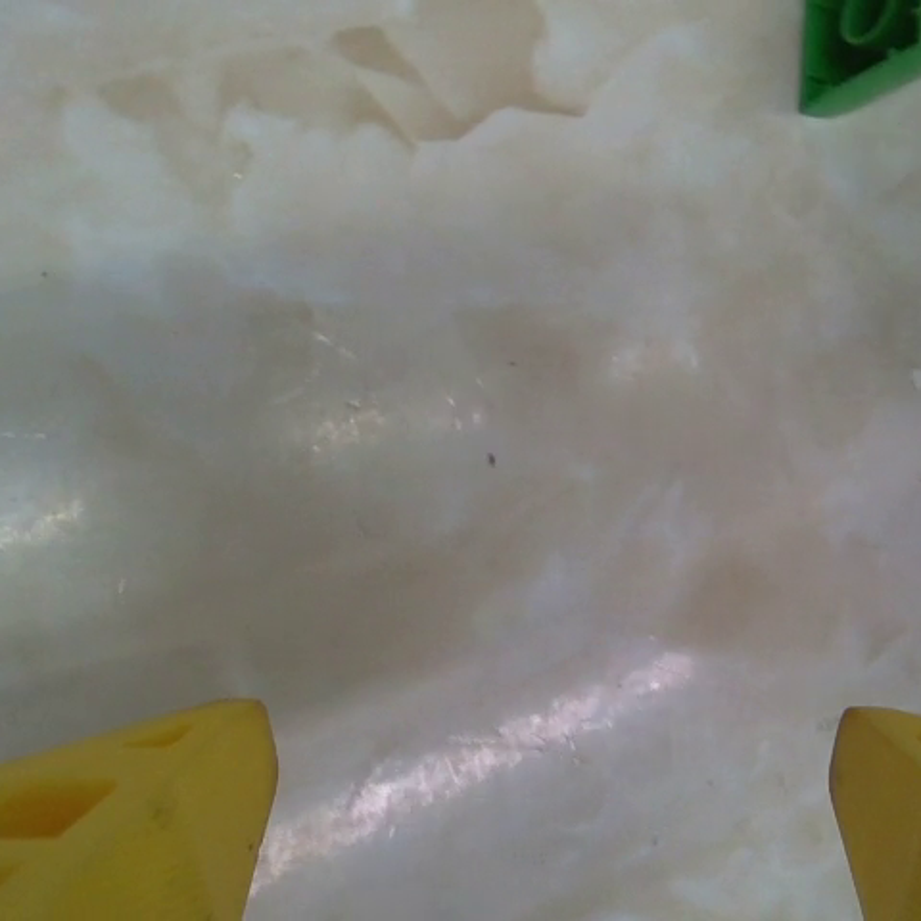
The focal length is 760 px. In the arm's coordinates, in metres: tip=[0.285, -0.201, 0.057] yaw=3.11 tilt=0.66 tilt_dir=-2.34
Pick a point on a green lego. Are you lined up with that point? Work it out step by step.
Green lego: at (864, 47)
Where the gripper would land if lowered straight down: (439, 665)
Error right in the image ≈ 0.082 m
Error up in the image ≈ 0.123 m
Image right, in the arm's axes = (cos(yaw), sin(yaw)) = (cos(3.11), sin(3.11)) = (-1.000, 0.032)
Image up, in the arm's axes = (-sin(yaw), cos(yaw)) = (-0.032, -1.000)
Move = error right * image right + error up * image up = 0.082 * (-1.000, 0.032) + 0.123 * (-0.032, -1.000) = (-0.086, -0.120) m
New position = tip + move = (0.285, -0.201) + (-0.086, -0.120) = (0.199, -0.321) m
Length of the move = sqrt((-0.086)^2 + (-0.120)^2) = 0.148 m
Lined up (within 0.02 m)? 0.148 >= 0.02, so no
